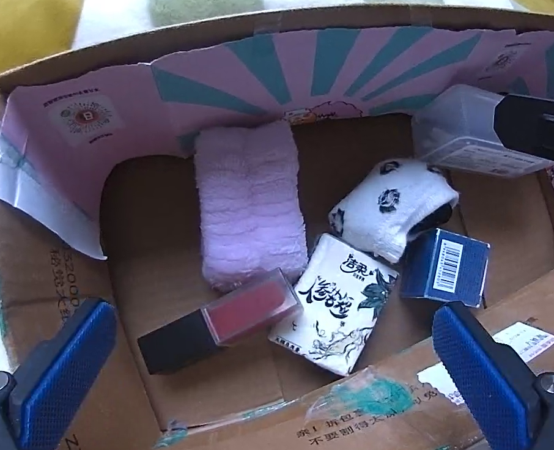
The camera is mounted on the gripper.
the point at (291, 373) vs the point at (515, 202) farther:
the point at (515, 202)
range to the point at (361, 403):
15.3 centimetres
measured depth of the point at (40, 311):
11.6 centimetres
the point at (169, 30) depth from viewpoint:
11.6 centimetres
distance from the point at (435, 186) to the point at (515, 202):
9.0 centimetres
